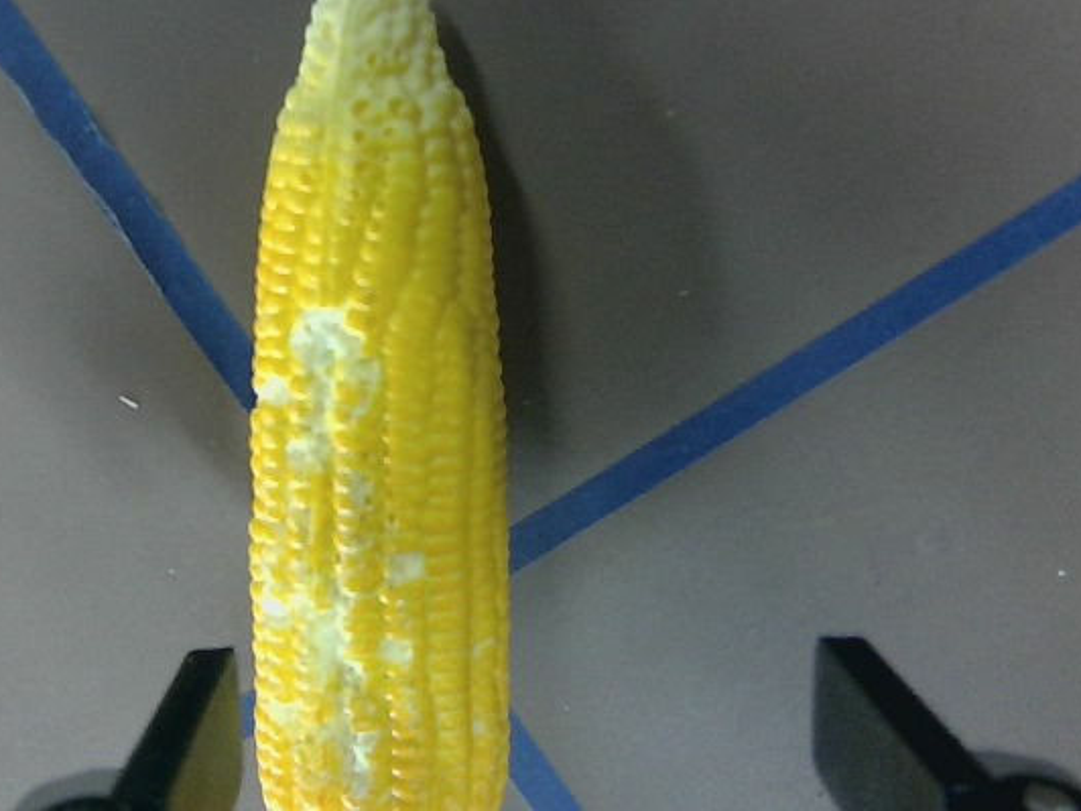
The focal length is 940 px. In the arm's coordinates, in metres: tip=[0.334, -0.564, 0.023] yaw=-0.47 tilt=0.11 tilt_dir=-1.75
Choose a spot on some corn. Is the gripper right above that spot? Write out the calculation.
Corn: pixel (380, 521)
Spot straight below the gripper: (512, 627)
Error right in the image ~ -0.023 m
Error up in the image ~ 0.024 m
Image right, in the arm's axes = (cos(yaw), sin(yaw)) = (cos(-0.47), sin(-0.47)) = (0.892, -0.453)
Image up, in the arm's axes = (-sin(yaw), cos(yaw)) = (0.453, 0.892)
Move = error right * image right + error up * image up = -0.023 * (0.892, -0.453) + 0.024 * (0.453, 0.892) = (-0.010, 0.032) m
Target = tip + move = (0.334, -0.564) + (-0.010, 0.032) = (0.324, -0.532) m
Length of the move = sqrt((-0.010)**2 + 0.032**2) = 0.034 m
Lined up (within 0.02 m)? 0.034 >= 0.02, so no
